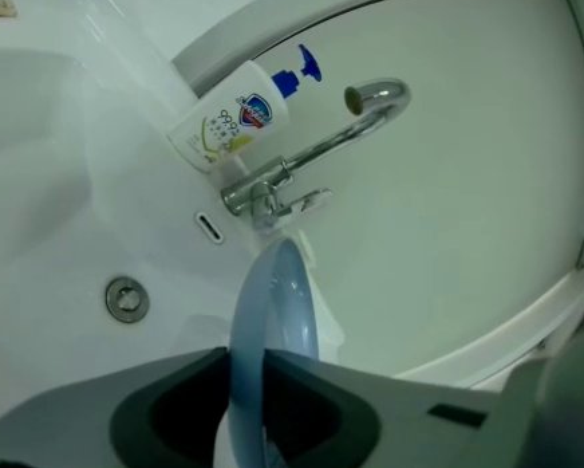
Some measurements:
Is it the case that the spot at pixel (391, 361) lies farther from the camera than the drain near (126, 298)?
yep

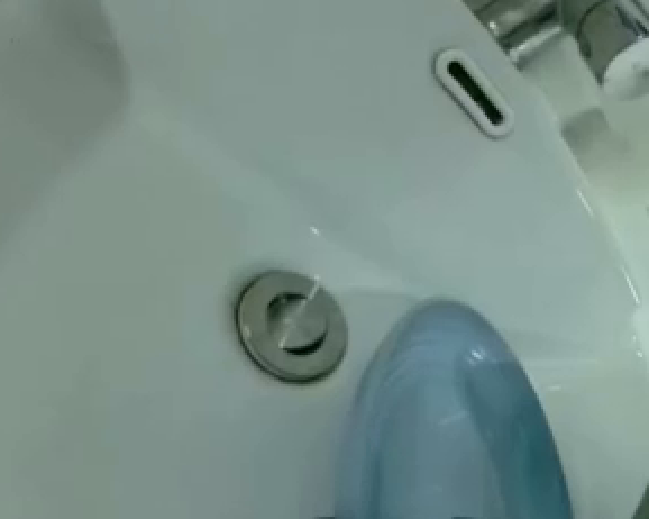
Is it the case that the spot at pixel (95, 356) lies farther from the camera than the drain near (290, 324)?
nope

